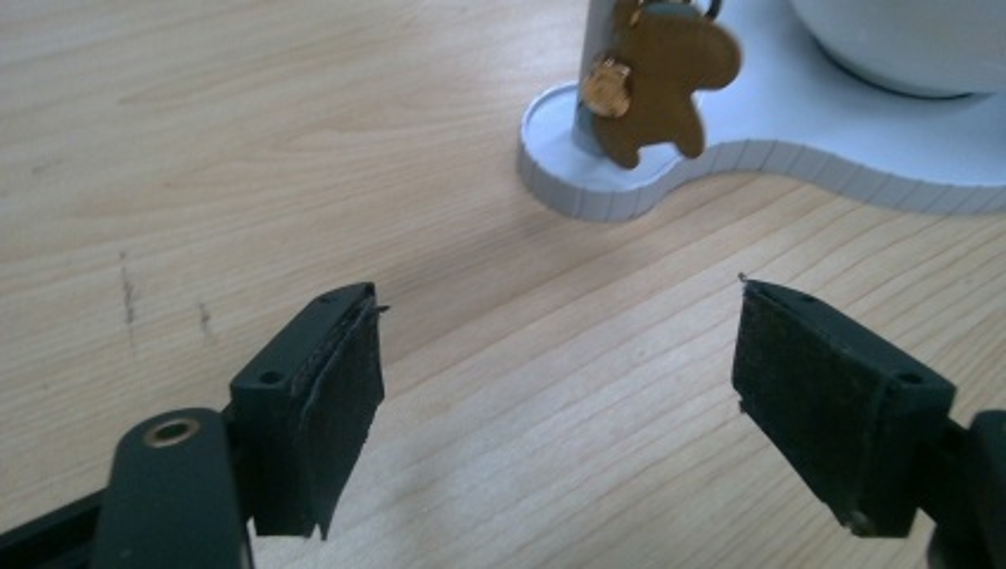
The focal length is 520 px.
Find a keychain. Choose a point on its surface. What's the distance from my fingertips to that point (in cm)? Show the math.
Where the fingertips would meet: at (547, 318), depth ≈ 11.4 cm
Keychain: at (672, 58), depth ≈ 14.0 cm
Ahead = object depth - fingertip depth = 14.0 - 11.4 = 2.6 cm
Right of the fingertips ≈ 3.7 cm
Down from the fingertips ≈ -6.9 cm
Total distance = sqrt(ahead^2 + right^2 + down^2) = sqrt(2.6^2 + 3.7^2 + (-6.9)^2) = 8.2 cm
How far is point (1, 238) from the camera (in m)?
0.174
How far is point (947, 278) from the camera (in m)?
0.175
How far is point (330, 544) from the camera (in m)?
0.129
